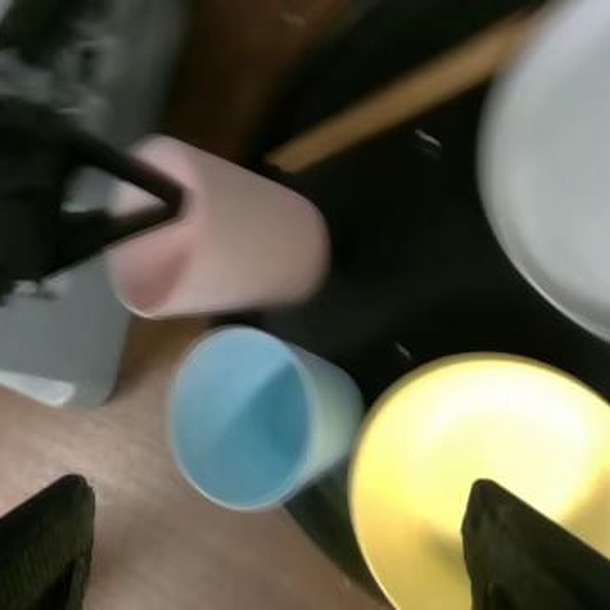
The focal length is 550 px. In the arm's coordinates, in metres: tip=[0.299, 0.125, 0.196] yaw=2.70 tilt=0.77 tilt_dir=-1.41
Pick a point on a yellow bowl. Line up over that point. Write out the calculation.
Yellow bowl: pixel (488, 415)
Spot straight below the gripper: (471, 442)
Error right in the picture ~ 0.008 m
Error up in the picture ~ 0.013 m
Picture right, in the arm's axes = (cos(yaw), sin(yaw)) = (cos(2.70), sin(2.70)) = (-0.904, 0.427)
Picture up, in the arm's axes = (-sin(yaw), cos(yaw)) = (-0.427, -0.904)
Move = error right * picture right + error up * picture up = 0.008 * (-0.904, 0.427) + 0.013 * (-0.427, -0.904) = (-0.013, -0.008) m
Target = tip + move = (0.299, 0.125) + (-0.013, -0.008) = (0.286, 0.117) m
Distance to move = sqrt((-0.013)**2 + (-0.008)**2) = 0.015 m
Lined up to begin with (within 0.02 m)? 0.015 < 0.02, so yes
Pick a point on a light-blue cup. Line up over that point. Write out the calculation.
Light-blue cup: pixel (266, 404)
Spot straight below the gripper: (471, 442)
Error right in the picture ~ -0.101 m
Error up in the picture ~ 0.017 m
Picture right, in the arm's axes = (cos(yaw), sin(yaw)) = (cos(2.70), sin(2.70)) = (-0.904, 0.427)
Picture up, in the arm's axes = (-sin(yaw), cos(yaw)) = (-0.427, -0.904)
Move = error right * picture right + error up * picture up = -0.101 * (-0.904, 0.427) + 0.017 * (-0.427, -0.904) = (0.084, -0.058) m
Target = tip + move = (0.299, 0.125) + (0.084, -0.058) = (0.383, 0.067) m
Distance to move = sqrt(0.084**2 + (-0.058)**2) = 0.102 m
Lined up to begin with (within 0.02 m)? 0.102 >= 0.02, so no
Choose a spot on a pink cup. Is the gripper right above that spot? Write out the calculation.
Pink cup: pixel (236, 256)
Spot straight below the gripper: (471, 442)
Error right in the picture ~ -0.087 m
Error up in the picture ~ 0.084 m
Picture right, in the arm's axes = (cos(yaw), sin(yaw)) = (cos(2.70), sin(2.70)) = (-0.904, 0.427)
Picture up, in the arm's axes = (-sin(yaw), cos(yaw)) = (-0.427, -0.904)
Move = error right * picture right + error up * picture up = -0.087 * (-0.904, 0.427) + 0.084 * (-0.427, -0.904) = (0.043, -0.113) m
Target = tip + move = (0.299, 0.125) + (0.043, -0.113) = (0.342, 0.012) m
Distance to move = sqrt(0.043**2 + (-0.113)**2) = 0.121 m
Lined up (within 0.02 m)? 0.121 >= 0.02, so no
